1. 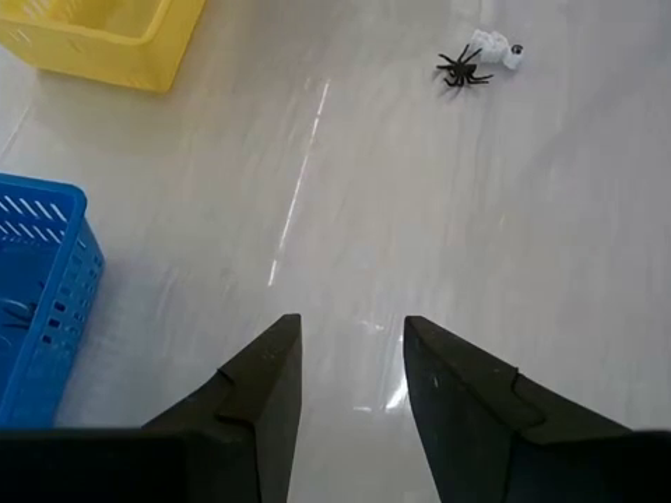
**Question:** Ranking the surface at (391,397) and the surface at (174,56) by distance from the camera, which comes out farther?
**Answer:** The surface at (174,56) lies farther out.

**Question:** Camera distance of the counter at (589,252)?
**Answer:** Somewhere near 25.2 centimeters.

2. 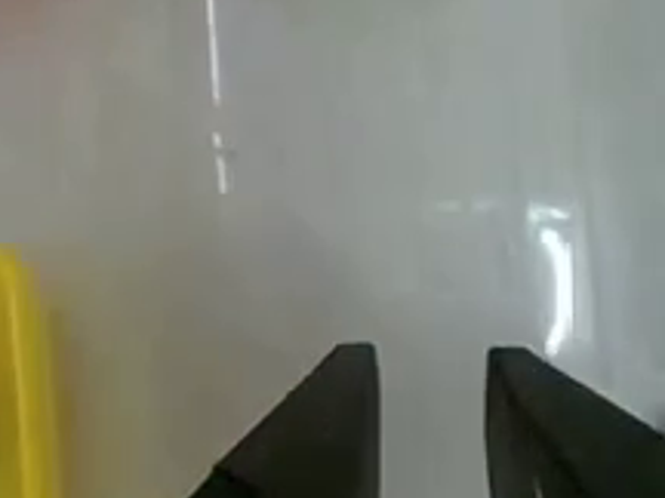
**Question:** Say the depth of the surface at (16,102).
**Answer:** 28.8 centimeters from the camera.

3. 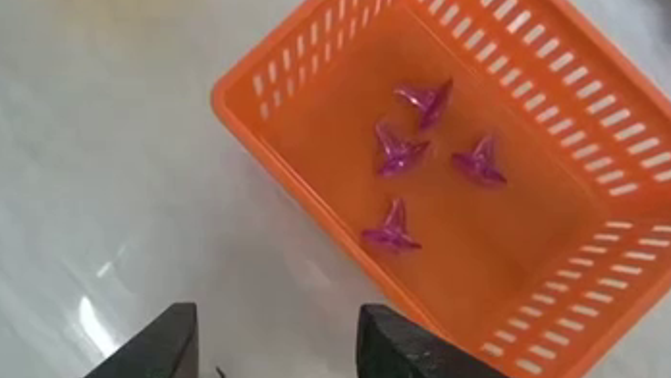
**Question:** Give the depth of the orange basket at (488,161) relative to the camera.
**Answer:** It's about 27.5 centimeters away.

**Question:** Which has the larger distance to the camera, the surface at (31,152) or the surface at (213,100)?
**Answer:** The surface at (31,152), by depth.

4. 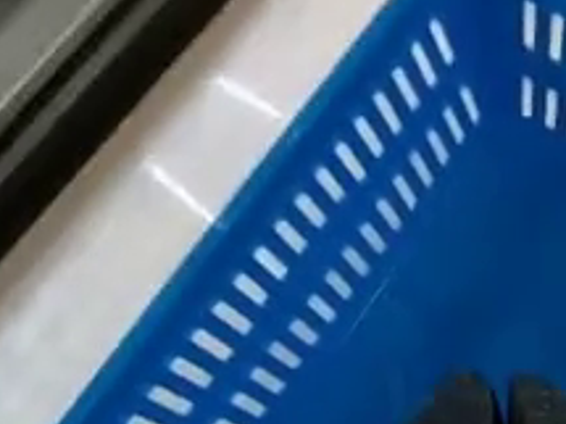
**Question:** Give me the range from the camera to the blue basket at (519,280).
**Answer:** Looks like 20.5 centimeters.

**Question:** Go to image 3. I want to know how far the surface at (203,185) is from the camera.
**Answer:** I'd estimate 26.2 centimeters.

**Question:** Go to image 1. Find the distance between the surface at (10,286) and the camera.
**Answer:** It's roughly 22.3 centimeters from the lens.

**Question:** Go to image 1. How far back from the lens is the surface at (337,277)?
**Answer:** Roughly 23.9 centimeters.

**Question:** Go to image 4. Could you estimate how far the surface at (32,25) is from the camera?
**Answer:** The depth is 154.8 centimeters.

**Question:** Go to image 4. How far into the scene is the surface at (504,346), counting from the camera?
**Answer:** 20.0 centimeters or so.

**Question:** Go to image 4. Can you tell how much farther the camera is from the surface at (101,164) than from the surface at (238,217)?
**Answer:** Close to 9.1 centimeters.

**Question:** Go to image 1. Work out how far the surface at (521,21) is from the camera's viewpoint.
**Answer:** 30.2 centimeters, roughly.

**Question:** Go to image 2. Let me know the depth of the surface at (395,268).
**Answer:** It's about 28.2 centimeters away.

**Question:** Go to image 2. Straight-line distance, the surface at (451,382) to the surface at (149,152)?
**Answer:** 10.8 centimeters

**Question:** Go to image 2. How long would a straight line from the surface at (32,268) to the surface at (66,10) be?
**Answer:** It's about 7.6 centimeters.

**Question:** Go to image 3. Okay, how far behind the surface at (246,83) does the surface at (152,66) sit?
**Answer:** Around 4.8 centimeters, I think.

